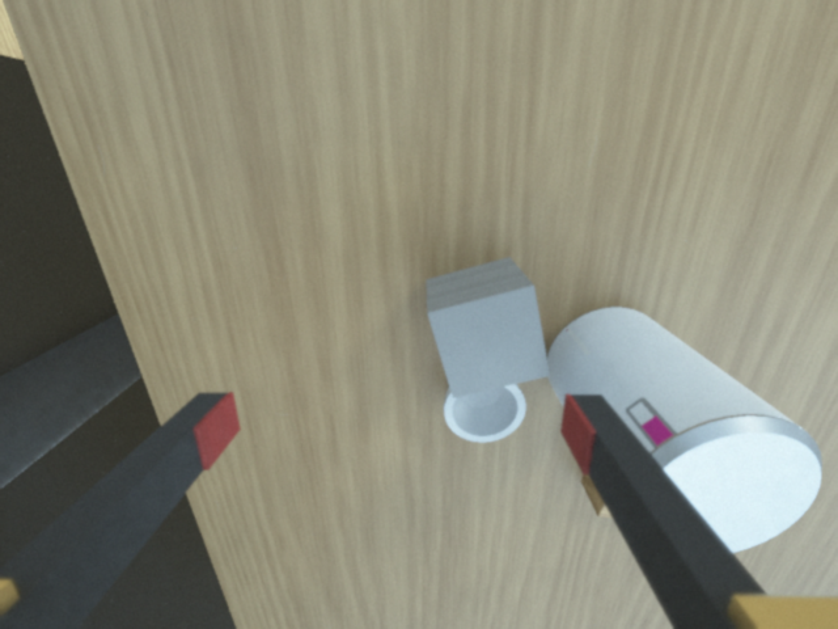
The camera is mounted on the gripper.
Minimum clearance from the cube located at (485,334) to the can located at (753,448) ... 2 centimetres
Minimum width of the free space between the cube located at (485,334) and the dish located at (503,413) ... 1 centimetre
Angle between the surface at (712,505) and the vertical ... 90°
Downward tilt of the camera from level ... 66°
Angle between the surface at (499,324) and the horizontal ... 0°
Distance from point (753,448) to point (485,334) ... 11 centimetres
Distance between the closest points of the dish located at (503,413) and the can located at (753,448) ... 2 centimetres
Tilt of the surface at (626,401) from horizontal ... 90°
